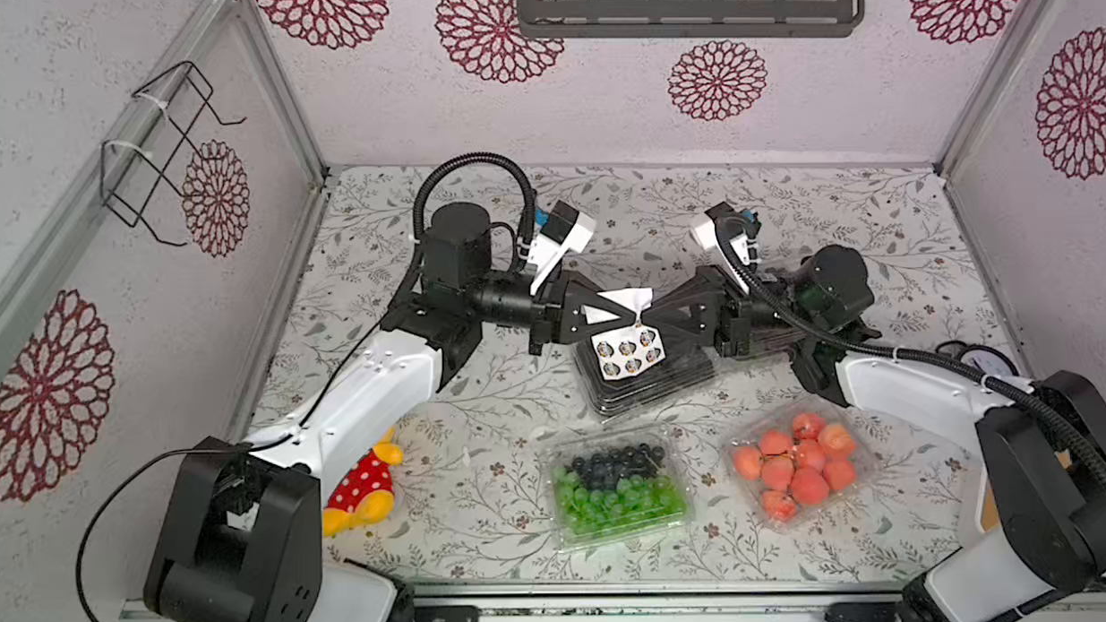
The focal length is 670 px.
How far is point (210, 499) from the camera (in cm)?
43.1
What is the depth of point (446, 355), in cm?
61.5
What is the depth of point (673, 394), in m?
0.891
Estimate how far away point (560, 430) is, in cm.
92.2
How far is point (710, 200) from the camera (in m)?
1.197
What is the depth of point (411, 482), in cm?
87.5
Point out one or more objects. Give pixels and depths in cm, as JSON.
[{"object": "green grape blueberry clamshell box", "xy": [612, 488], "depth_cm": 82.4}]
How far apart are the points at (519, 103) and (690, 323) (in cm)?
61.1
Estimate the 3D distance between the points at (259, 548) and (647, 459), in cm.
52.4
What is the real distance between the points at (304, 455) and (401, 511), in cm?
44.4
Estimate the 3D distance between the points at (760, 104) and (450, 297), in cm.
74.2
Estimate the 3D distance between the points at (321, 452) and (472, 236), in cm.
23.3
